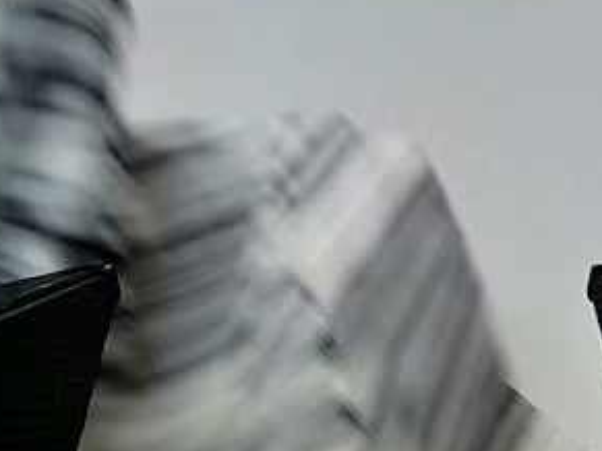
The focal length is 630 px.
What distance is point (65, 348) from the camera at?
A. 86 mm
B. 59 mm
C. 183 mm
D. 126 mm
A
I'm trying to figure out if point (292, 149) or point (25, 230) is closer to the camera. Which?
A. point (25, 230)
B. point (292, 149)
A
distance from camera to point (69, 290)?
A. 87 mm
B. 190 mm
A
the camera and point (21, 284) less than 200 mm apart?
A. Yes
B. No
A
What distance is there between point (69, 290) and point (21, 284)? Measure in mm.
6 mm
